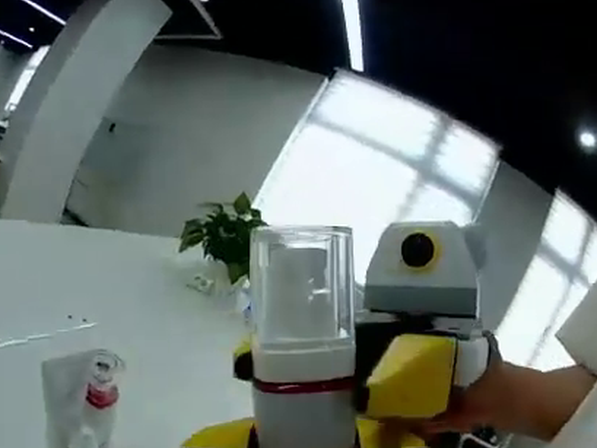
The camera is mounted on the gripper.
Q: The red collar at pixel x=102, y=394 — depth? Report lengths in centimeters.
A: Looks like 22.9 centimeters.
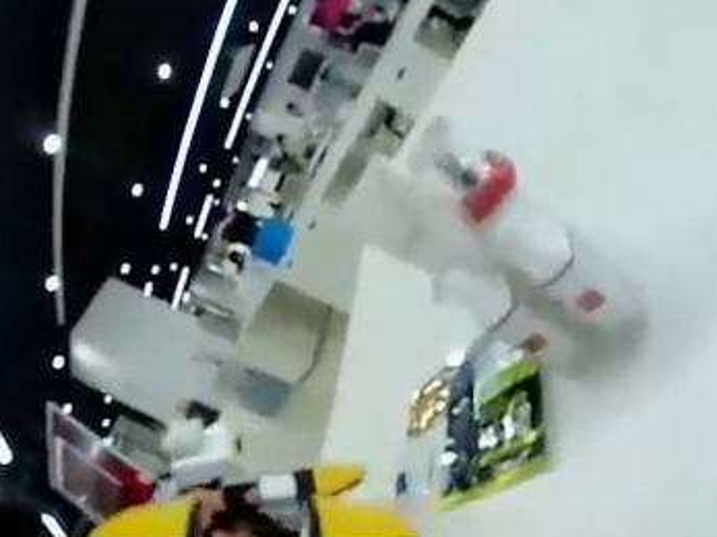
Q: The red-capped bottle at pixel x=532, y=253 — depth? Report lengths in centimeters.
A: Looks like 21.1 centimeters.
